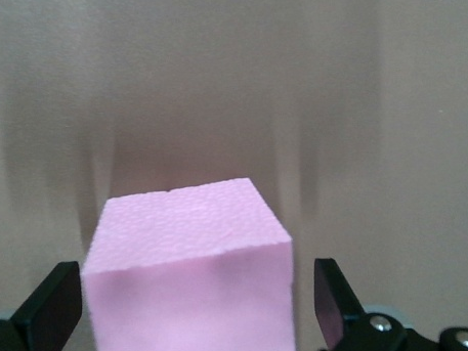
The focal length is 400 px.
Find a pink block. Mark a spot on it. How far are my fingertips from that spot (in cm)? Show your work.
Where the fingertips would meet: pixel (197, 266), depth ≈ 16.4 cm
Pink block: pixel (187, 268), depth ≈ 11.2 cm
Forward = object depth − fingertip depth = 11.2 − 16.4 = -5.2 cm
Right of the fingertips ≈ 0.1 cm
Down from the fingertips ≈ -1.8 cm
Total distance = √(forward² + right² + down²) = √((-5.2)² + 0.1² + (-1.8)²) = 5.5 cm
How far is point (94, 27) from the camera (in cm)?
15.4
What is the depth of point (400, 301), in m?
0.197
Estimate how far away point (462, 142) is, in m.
0.188
